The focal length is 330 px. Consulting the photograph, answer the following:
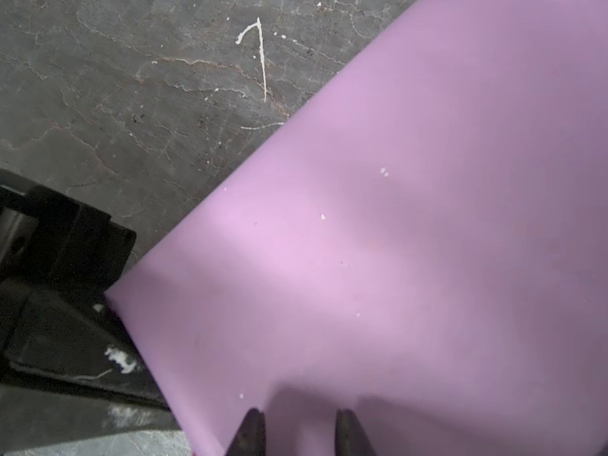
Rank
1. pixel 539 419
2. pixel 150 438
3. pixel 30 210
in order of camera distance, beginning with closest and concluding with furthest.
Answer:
pixel 539 419
pixel 30 210
pixel 150 438

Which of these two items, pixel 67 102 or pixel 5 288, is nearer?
pixel 5 288

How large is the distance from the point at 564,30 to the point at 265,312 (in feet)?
0.451

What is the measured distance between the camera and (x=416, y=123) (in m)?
0.118

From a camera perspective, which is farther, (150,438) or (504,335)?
(150,438)

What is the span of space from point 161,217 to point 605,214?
0.220 metres

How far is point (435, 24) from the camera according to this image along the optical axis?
128 mm

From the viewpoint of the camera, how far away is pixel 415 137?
0.117m

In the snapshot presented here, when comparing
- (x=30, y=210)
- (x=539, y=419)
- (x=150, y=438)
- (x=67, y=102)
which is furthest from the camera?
(x=67, y=102)

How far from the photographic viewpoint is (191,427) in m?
0.102

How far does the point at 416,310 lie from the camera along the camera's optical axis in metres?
0.101

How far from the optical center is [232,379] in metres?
0.104

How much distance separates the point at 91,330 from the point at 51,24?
318 mm

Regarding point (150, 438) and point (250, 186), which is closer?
point (250, 186)

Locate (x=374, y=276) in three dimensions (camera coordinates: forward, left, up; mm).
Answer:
(106, -22, -14)

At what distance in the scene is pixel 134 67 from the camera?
26.4 cm

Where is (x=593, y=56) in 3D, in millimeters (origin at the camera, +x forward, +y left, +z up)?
(114, -97, 54)

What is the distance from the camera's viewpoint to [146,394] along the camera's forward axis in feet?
0.374

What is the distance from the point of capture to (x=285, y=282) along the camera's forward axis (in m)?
0.110

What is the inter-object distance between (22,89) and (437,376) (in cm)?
36.4

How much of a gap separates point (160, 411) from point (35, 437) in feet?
0.116

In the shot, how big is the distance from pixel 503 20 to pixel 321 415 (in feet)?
0.467

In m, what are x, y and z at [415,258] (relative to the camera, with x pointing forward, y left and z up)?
(0.106, -0.035, -0.009)
